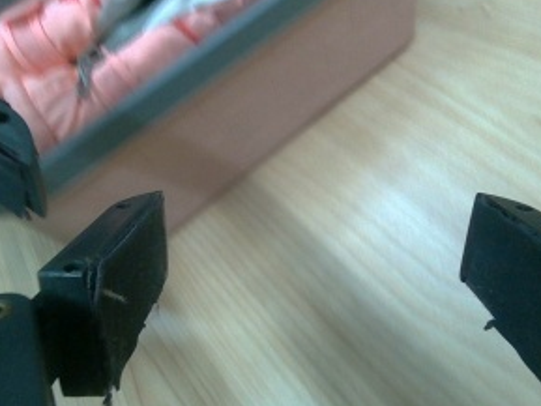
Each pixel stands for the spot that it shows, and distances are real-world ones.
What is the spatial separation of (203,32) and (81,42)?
7.0 cm

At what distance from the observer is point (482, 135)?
0.207m

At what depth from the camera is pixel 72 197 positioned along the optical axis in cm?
16.7

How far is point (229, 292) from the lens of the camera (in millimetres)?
201

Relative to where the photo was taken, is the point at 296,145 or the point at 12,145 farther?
the point at 296,145

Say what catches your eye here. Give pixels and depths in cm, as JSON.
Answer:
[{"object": "gloves", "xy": [19, 60], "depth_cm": 22.3}, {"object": "bin", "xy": [270, 79], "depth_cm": 19.6}]

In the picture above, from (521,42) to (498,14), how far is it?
0.029m

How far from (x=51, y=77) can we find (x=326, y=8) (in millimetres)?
146

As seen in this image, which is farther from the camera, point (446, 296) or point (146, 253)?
point (446, 296)

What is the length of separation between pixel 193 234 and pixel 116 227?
0.146m

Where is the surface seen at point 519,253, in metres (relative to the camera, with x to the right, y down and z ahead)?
(0.048, 0.010, 0.078)

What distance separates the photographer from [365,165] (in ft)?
0.711

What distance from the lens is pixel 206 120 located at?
187 millimetres

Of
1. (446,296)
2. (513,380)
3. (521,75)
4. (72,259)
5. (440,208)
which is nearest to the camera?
(72,259)

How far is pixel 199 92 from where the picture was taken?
0.565 ft

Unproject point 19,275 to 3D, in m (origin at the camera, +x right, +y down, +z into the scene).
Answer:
(-0.151, 0.044, 0.245)

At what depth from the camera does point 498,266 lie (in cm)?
8.4

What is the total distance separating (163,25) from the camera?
216 millimetres
